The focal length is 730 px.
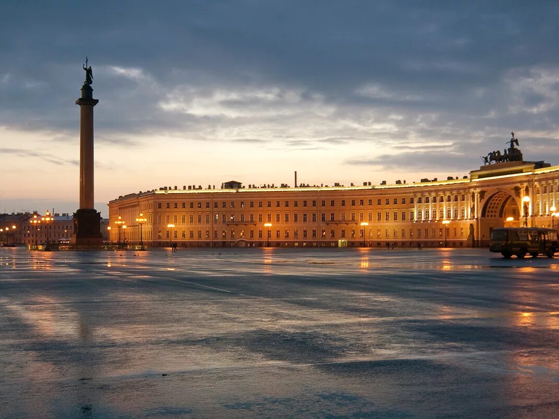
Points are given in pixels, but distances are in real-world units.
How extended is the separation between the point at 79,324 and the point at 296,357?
568 centimetres

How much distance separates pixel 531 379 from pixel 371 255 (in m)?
60.7

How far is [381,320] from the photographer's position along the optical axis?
14.9 metres

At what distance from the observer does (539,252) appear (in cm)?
5601

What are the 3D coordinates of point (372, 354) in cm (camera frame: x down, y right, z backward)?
(212, 136, -1063)

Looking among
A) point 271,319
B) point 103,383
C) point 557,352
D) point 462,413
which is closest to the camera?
point 462,413

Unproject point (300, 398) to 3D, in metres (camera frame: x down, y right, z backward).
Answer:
(2.04, 0.23, -7.84)

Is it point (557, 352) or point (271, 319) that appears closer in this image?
point (557, 352)

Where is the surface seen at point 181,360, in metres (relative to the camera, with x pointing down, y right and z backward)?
(2.11, -1.37, -10.09)

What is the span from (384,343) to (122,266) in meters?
33.7

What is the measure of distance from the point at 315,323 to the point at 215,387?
617 cm

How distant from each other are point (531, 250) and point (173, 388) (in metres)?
51.2

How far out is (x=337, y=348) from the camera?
11175 mm

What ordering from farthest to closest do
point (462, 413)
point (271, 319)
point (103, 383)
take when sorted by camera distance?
1. point (271, 319)
2. point (103, 383)
3. point (462, 413)

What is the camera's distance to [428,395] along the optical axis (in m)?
7.96

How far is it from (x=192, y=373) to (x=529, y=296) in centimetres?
1390

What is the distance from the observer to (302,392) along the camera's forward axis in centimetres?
813

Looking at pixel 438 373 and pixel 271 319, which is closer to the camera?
pixel 438 373

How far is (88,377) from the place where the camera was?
894 cm

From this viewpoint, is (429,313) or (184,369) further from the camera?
(429,313)

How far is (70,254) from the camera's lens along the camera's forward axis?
7657 cm

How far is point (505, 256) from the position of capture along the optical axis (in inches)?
2219

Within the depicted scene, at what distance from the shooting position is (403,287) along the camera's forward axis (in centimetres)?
2438
